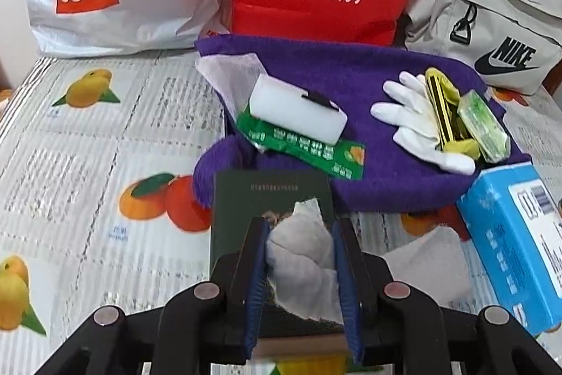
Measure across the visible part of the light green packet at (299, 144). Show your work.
Physical span: about 12.5 cm
Edge pixels: (236, 124), (363, 165)
Apparent span = sqrt((363 - 236)^2 + (165 - 124)^2) = 133 px
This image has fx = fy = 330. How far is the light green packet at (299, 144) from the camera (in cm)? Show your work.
Distance = focal length * physical span / apparent span = 330 * 12.5 / 133 = 31.0 cm
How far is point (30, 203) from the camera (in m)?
0.218
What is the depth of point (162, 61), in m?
0.373
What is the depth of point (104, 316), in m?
0.064
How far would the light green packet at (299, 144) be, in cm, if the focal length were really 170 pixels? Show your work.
Distance = focal length * physical span / apparent span = 170 * 12.5 / 133 = 16.0 cm
